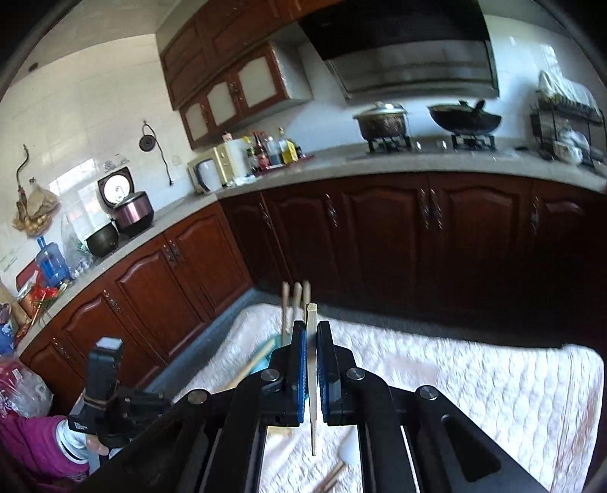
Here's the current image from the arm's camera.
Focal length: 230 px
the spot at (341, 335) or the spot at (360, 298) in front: The spot at (341, 335)
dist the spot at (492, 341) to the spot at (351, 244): 84.2 centimeters
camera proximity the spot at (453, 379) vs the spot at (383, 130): The spot at (453, 379)
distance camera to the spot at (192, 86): 117.5 centimeters
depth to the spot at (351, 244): 103.4 centimeters
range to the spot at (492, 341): 80.4 centimeters
